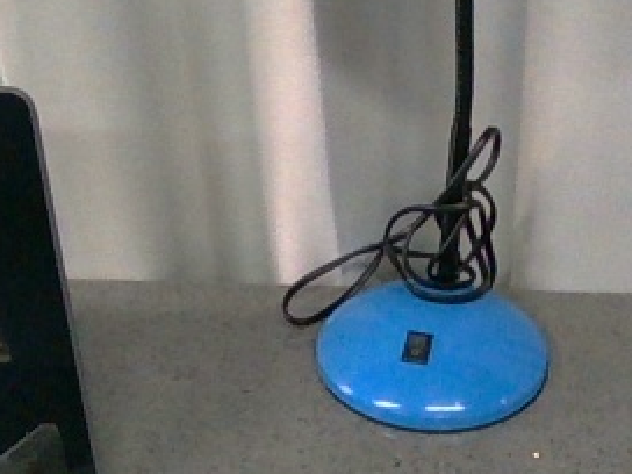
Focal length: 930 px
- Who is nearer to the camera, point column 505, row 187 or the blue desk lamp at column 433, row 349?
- The blue desk lamp at column 433, row 349, I think.
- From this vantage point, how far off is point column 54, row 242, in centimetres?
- Approximately 40.2 centimetres.
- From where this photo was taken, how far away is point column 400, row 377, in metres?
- The camera is 0.514 metres from point column 400, row 377.
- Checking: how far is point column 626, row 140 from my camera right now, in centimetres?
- The camera is 56.8 centimetres from point column 626, row 140.
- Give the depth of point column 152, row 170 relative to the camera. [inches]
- 24.5 inches, roughly.
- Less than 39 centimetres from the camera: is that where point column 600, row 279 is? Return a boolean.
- false
